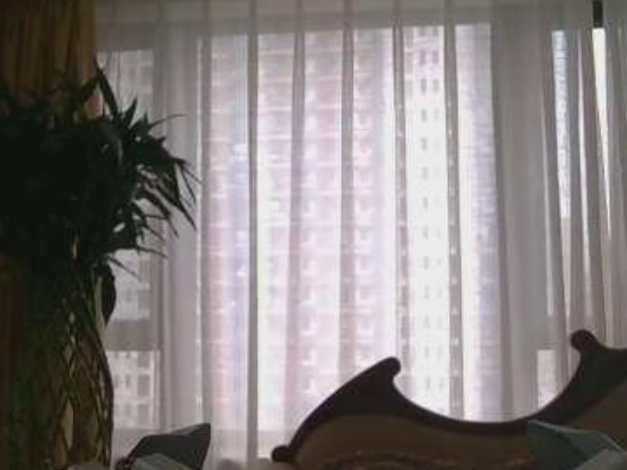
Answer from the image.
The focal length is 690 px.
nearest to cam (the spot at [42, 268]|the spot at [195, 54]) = The spot at [42, 268].
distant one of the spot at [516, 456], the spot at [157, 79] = The spot at [157, 79].
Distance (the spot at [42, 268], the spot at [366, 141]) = 126 centimeters.
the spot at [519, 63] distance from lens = 259 centimeters.
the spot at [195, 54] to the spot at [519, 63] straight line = 125 centimeters.
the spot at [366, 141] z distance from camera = 262 centimeters.
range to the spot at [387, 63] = 265 centimeters.
